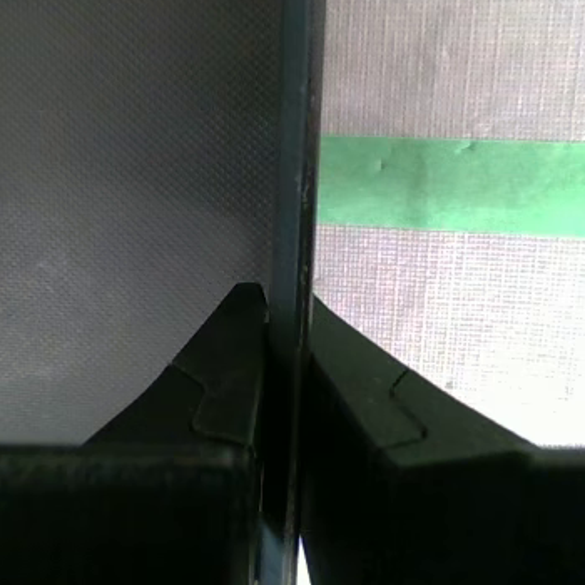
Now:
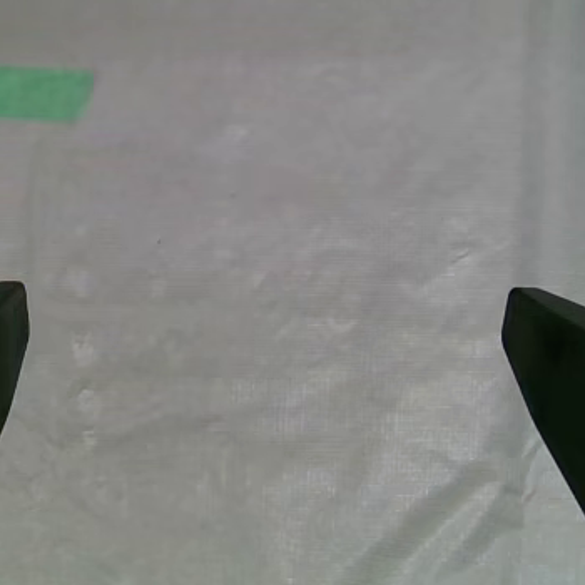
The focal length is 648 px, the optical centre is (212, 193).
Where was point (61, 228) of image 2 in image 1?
out of view
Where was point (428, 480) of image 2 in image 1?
out of view
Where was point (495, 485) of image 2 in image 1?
out of view
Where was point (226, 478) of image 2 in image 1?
out of view
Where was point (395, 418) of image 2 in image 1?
out of view
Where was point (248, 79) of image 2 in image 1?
out of view
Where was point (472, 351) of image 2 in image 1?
out of view
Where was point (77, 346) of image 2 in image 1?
out of view
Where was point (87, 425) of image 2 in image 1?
out of view
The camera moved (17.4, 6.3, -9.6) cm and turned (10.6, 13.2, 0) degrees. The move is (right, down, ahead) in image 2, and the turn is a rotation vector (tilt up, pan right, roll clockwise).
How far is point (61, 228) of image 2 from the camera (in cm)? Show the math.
In image 1: out of view, so can't triangulate
Depth ~ 23.8 cm
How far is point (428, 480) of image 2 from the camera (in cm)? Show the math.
In image 1: out of view, so can't triangulate
Depth ~ 24.2 cm
